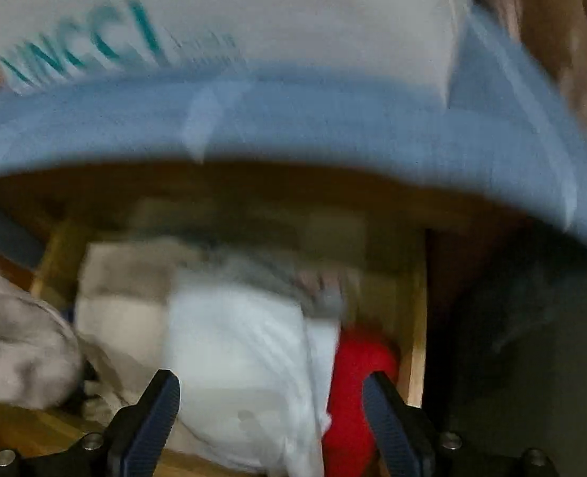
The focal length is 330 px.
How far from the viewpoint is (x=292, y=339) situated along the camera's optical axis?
17.4 cm

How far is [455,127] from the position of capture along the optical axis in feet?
0.313

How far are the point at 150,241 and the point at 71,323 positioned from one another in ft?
0.402

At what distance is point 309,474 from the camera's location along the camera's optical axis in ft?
0.578

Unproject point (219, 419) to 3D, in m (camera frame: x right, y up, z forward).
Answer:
(-0.046, -0.111, 0.176)

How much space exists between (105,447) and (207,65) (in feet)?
0.459

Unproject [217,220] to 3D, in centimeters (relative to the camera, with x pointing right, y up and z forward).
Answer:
(-8.5, 2.1, 36.0)

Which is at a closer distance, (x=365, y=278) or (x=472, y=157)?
(x=472, y=157)

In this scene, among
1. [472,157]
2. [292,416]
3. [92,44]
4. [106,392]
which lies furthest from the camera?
[106,392]

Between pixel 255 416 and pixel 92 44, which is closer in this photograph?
pixel 92 44

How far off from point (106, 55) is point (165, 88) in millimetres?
44

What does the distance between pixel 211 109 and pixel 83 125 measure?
59 millimetres

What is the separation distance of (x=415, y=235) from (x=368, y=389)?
0.187 m

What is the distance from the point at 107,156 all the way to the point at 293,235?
0.838 ft

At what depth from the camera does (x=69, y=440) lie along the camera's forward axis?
0.570 feet

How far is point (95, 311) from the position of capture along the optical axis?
0.833 feet

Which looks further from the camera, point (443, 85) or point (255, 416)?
point (255, 416)

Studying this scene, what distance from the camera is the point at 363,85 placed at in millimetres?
111

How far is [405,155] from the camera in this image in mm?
87

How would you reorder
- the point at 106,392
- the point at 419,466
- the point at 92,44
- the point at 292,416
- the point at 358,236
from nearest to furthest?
the point at 419,466
the point at 92,44
the point at 292,416
the point at 106,392
the point at 358,236

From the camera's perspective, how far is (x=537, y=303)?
0.498ft

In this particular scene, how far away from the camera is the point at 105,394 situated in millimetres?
243

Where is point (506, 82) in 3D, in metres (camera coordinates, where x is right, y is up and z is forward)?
(0.105, 0.081, 0.123)
